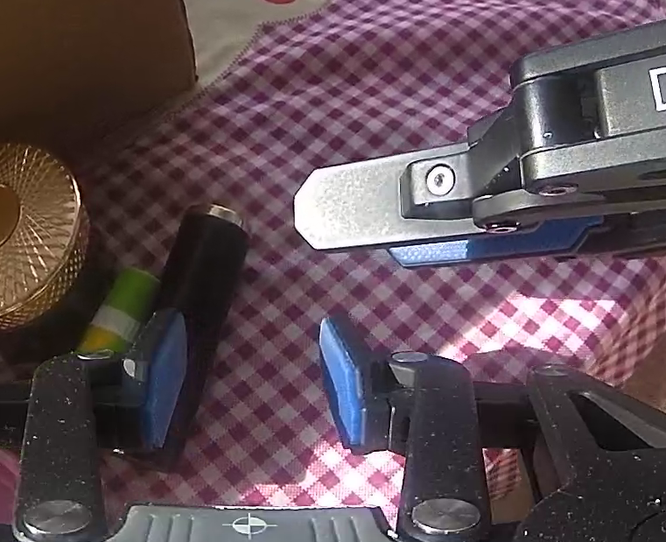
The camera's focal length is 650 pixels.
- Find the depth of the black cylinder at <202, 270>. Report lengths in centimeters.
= 18
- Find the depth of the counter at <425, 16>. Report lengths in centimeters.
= 23
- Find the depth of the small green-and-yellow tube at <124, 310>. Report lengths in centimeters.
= 17
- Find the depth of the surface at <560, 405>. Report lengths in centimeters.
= 9
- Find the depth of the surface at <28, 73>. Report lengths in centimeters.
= 17
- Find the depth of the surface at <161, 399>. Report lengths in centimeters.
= 11
